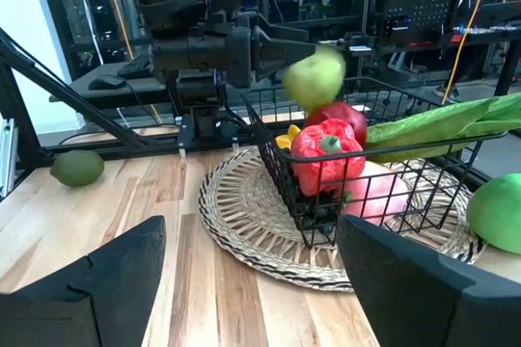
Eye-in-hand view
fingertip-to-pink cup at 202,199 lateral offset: Not in this picture.
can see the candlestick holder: No.
